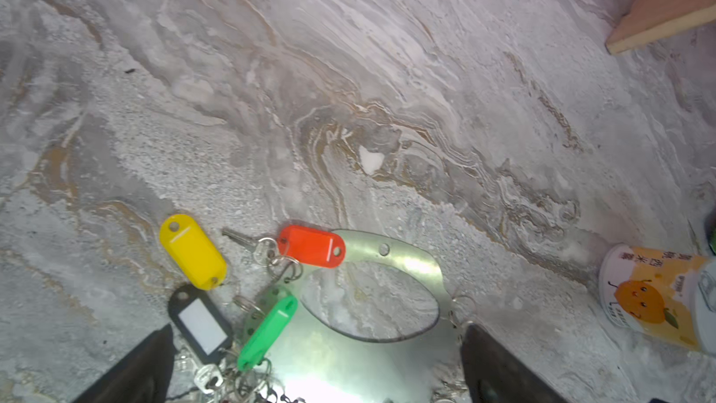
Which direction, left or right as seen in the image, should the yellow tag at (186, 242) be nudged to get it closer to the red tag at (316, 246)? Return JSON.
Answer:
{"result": "right"}
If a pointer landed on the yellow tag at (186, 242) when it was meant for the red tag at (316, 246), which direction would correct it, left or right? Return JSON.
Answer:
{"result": "right"}
